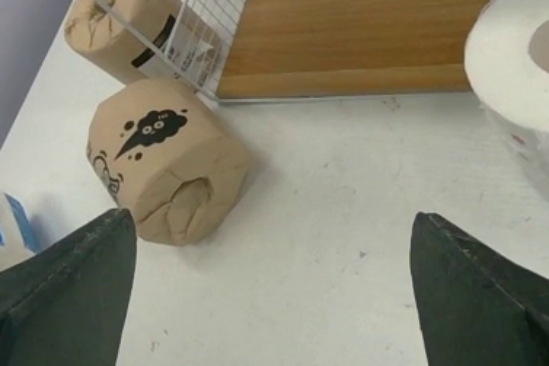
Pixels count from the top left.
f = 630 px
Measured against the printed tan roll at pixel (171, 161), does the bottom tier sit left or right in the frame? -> right
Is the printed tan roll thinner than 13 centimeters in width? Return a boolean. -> True
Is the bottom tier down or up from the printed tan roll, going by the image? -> up
